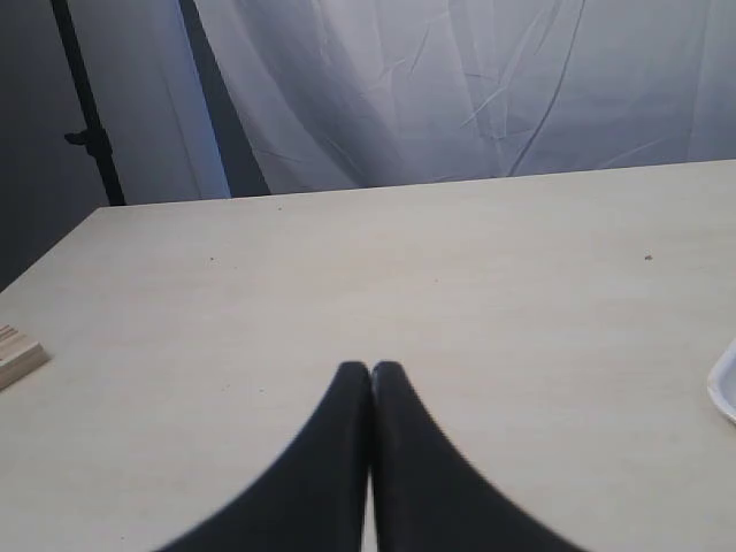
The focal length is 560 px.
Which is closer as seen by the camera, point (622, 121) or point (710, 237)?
point (710, 237)

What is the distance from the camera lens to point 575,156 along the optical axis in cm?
77.6

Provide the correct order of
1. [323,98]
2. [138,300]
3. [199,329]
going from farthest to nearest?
[323,98], [138,300], [199,329]

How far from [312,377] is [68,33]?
1.781ft

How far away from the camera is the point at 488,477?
1.001 feet

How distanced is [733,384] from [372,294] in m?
0.251

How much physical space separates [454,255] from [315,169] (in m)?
0.436

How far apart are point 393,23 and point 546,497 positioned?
1.988 feet

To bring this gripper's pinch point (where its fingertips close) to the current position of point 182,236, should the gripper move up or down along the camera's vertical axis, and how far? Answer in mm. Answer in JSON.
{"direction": "up", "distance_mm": 47}

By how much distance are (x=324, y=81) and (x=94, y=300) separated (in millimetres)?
432

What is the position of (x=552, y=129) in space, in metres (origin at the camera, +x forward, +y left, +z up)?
(0.764, -0.250, 0.162)

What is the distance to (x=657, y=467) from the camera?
299mm

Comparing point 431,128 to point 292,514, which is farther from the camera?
point 431,128

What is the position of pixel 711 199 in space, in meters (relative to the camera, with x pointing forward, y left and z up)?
(0.546, -0.329, 0.048)

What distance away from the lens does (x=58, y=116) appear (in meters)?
0.894

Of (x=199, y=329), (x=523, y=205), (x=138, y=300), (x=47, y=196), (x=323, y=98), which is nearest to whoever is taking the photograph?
(x=199, y=329)

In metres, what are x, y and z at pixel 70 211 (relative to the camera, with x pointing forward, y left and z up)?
(0.976, 0.504, 0.067)

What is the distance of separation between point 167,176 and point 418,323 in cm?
74.5

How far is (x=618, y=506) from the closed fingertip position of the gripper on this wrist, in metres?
0.224

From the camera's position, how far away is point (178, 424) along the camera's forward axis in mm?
363

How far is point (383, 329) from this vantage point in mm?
425

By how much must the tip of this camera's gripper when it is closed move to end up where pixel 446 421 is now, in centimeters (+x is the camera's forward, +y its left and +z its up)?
(22.1, -4.7, -7.1)

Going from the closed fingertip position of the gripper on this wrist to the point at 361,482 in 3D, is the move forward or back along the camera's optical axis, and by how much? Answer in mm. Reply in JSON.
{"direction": "back", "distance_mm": 43}

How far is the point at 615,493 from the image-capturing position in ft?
0.945

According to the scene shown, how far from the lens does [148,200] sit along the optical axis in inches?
41.37

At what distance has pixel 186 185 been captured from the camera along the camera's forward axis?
1034 mm
